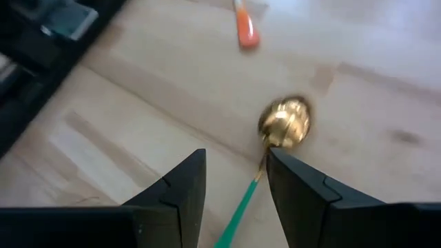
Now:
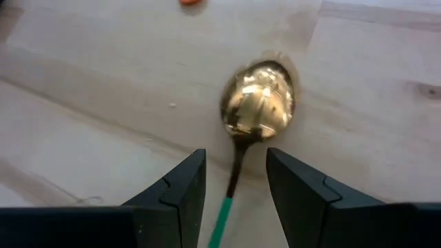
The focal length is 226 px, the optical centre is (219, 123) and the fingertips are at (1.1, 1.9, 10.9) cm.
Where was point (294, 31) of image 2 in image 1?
[318, 79]
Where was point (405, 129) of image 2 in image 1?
[382, 162]
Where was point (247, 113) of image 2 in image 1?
[277, 130]
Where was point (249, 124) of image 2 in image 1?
[278, 137]
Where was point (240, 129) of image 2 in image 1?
[270, 139]
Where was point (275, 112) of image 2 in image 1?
[295, 132]
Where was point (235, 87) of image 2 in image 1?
[271, 111]
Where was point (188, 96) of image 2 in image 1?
[237, 112]
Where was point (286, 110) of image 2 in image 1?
[303, 132]
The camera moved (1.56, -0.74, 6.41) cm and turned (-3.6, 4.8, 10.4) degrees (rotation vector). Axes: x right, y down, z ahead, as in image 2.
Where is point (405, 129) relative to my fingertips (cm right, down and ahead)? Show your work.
Same point in image 1: (382, 162)
Lens distortion: small
Without the rotation = (382, 162) rotated by (3.6, -4.8, -10.4) degrees = (357, 119)
Shift in x = 357 - 405 = -48 px
Pixels from centre = 357 - 219 = 138 px
Depth = (focal length · move right - pixels from centre · move ahead) / shift = (226 · 1.56 - 138 · 6.41) / (-48) = (352.56 - 884.58) / (-48) = -532.02 / (-48) = 11.1 cm
Right of the camera ≈ 9.3 cm
Down from the camera ≈ 0.3 cm
Offset = (right, down, depth) - fingertips = (9.3, 0.3, 11.1) - (1.1, 1.9, 10.9) = (8.2, -1.6, 0.2) cm
Would closing now pinch that exact spot? no
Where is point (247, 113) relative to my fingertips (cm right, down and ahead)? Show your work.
Same point in image 1: (277, 130)
Lens distortion: small
Without the rotation = (277, 130) rotated by (3.6, -4.8, -10.4) degrees = (256, 107)
Shift in x = 256 - 247 = 9 px, too small to triangulate
Depth ≈ 12.1 cm
Right of the camera = (x - centre x) · depth / focal length = (247 - 219) · 12.1 / 226 = 1.5 cm
Down from the camera = (y - centre y) · depth / focal length = (113 - 123) · 12.1 / 226 = -0.5 cm
Offset = (right, down, depth) - fingertips = (1.5, -0.5, 12.1) - (1.1, 1.9, 10.9) = (0.4, -2.4, 1.2) cm
Would closing now pinch that exact spot? no
